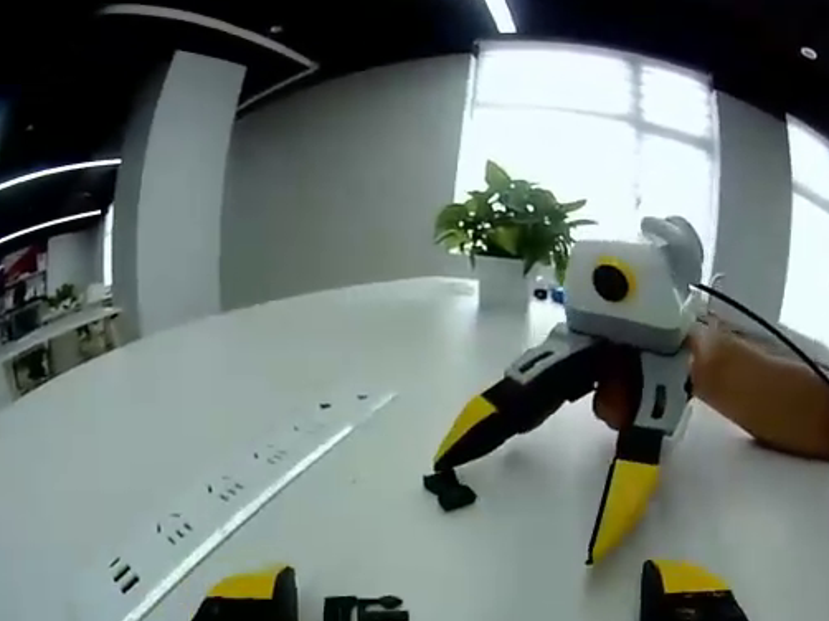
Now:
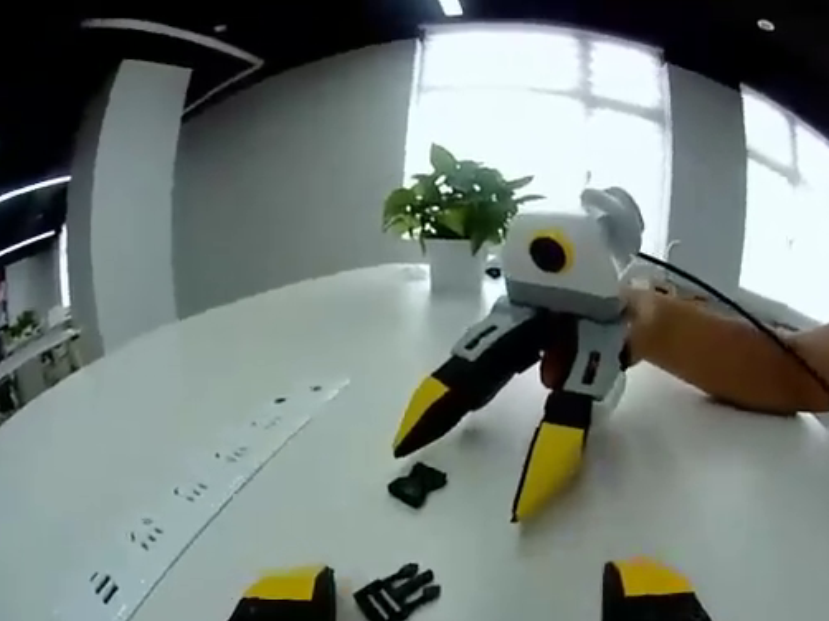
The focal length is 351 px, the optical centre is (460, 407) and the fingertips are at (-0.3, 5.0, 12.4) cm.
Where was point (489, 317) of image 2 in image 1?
[546, 343]
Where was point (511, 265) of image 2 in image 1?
[573, 292]
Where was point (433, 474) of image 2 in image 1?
[464, 492]
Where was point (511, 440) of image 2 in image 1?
[550, 465]
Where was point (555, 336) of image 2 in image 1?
[616, 366]
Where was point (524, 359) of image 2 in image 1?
[579, 387]
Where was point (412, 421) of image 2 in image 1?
[454, 438]
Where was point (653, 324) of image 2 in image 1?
[709, 359]
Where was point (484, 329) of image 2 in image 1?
[540, 354]
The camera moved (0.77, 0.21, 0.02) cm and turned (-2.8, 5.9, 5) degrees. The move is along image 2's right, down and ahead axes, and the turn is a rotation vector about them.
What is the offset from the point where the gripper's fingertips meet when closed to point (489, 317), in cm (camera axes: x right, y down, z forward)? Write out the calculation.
Match in image 1: (546, 343)
Lens distortion: too large to triangulate
Depth ≈ 22.0 cm
Right of the camera ≈ 1.9 cm
Down from the camera ≈ -5.8 cm
Offset = (right, down, depth) − fingertips = (1.9, -5.8, 22.0) − (-0.3, 5.0, 12.4) = (2.2, -10.8, 9.6) cm
Between the fingers? no
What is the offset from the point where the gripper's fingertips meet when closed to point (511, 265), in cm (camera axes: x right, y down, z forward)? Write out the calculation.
Match in image 1: (573, 292)
Lens distortion: too large to triangulate
Depth ≈ 18.7 cm
Right of the camera ≈ 2.9 cm
Down from the camera ≈ -8.1 cm
Offset = (right, down, depth) − fingertips = (2.9, -8.1, 18.7) − (-0.3, 5.0, 12.4) = (3.2, -13.1, 6.3) cm
Between the fingers? no
